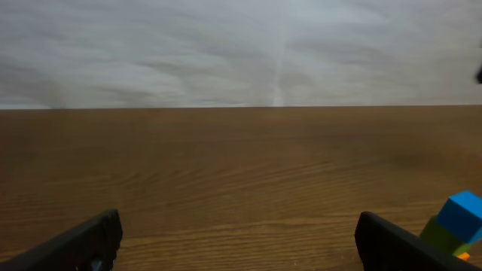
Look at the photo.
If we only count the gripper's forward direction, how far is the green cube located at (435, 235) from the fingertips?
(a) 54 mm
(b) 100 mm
(b)

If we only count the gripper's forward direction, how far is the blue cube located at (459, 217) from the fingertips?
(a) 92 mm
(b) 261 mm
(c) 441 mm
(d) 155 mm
(a)

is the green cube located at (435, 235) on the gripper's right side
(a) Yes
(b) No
(a)

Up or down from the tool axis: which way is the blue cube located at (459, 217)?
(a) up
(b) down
(b)

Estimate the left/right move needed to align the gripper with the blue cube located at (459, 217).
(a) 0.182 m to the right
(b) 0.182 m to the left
(a)

